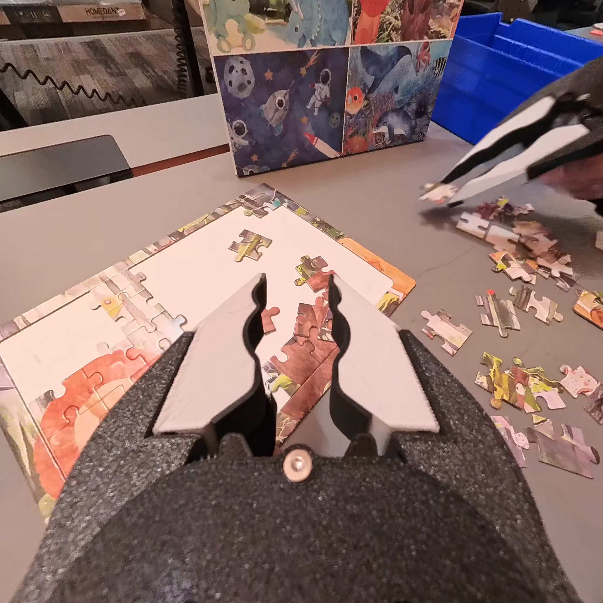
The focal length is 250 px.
> Ranking the surface at column 602, row 147 and the surface at column 157, row 175 by distance from the camera, which comes out farther? Tell me briefly.
Probably the surface at column 157, row 175.
> How far is it from the surface at column 131, row 82 over to the surface at column 602, row 147 (cm)? Tell me briefly.
About 283.7 cm.
> Need depth of the surface at column 96, row 10 from the camera. In cm, please. Tell me briefly.
It's about 230.4 cm away.
> Hey, which is nearer the camera, the surface at column 324, row 384 or the surface at column 206, row 252? Tell me briefly.
The surface at column 324, row 384, by the look of it.
> In this picture, how far from the camera is the surface at column 568, row 150 (cm)? Tell me briefly.
I'd estimate 19.9 cm.
> Give the depth of the surface at column 131, row 82 relative to the camera. In cm, please. Tell me briefly.
I'd say 196.3 cm.
> Length of the straight line joining the surface at column 324, row 384 and the surface at column 568, row 150 (cm)? Tell me briefly.
Straight line: 26.5 cm.
